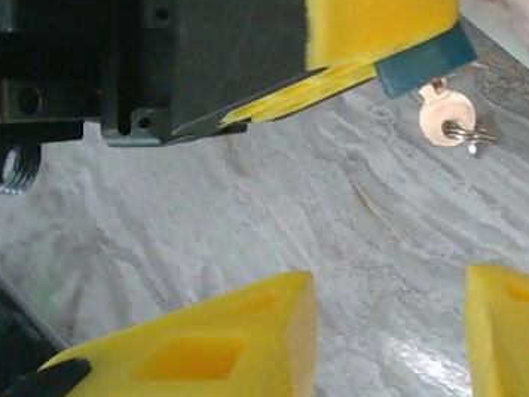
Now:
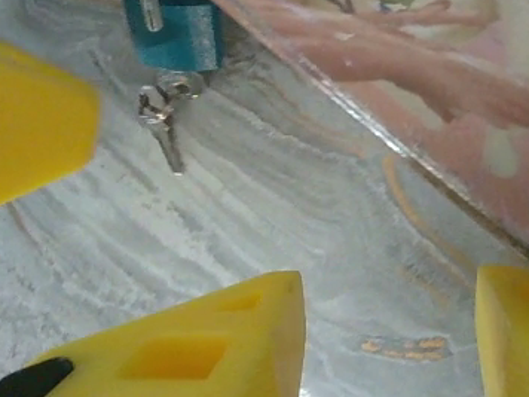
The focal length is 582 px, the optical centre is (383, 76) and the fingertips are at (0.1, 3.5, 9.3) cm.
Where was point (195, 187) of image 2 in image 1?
[488, 173]
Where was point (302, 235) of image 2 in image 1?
out of view
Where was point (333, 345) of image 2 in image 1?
out of view
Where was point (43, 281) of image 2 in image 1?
[385, 243]
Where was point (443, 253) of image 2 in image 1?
out of view
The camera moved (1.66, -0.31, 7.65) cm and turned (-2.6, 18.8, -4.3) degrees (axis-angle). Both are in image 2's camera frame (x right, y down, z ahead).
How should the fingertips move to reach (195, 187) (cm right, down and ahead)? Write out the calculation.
Match in image 1: (488, 173)
Lens distortion: small
With the camera's turn undone = (488, 173) rotated by (2.6, -18.8, 4.3) degrees = (289, 146)
Shift in x = 289 - 195 = 94 px
Pixels from centre = 289 - 383 = -94 px
Depth = (focal length * move right - pixels from centre * move ahead) / shift = (582 * 1.66 - (-94) * 7.65) / 94 = (966.12 - (-719.1)) / 94 = 1685.22 / 94 = 17.9 cm
Right of the camera = (x - centre x) * depth / focal length = (195 - 383) * 17.9 / 582 = -5.8 cm
Down from the camera = (y - centre y) * depth / focal length = (187 - 76) * 17.9 / 582 = 3.4 cm
Offset = (right, down, depth) - fingertips = (-5.8, 3.4, 17.9) - (0.1, 3.5, 9.3) = (-5.9, -0.1, 8.6) cm
Between the fingers? no
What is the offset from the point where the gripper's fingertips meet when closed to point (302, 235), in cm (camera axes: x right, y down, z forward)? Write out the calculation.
Match in image 1: out of view, so can't triangulate
Estimated depth ≈ 16.5 cm
Right of the camera = (x - centre x) * depth / focal length = (302 - 383) * 16.5 / 582 = -2.3 cm
Down from the camera = (y - centre y) * depth / focal length = (235 - 76) * 16.5 / 582 = 4.5 cm
Offset = (right, down, depth) - fingertips = (-2.3, 4.5, 16.5) - (0.1, 3.5, 9.3) = (-2.4, 1.0, 7.2) cm
Between the fingers? no
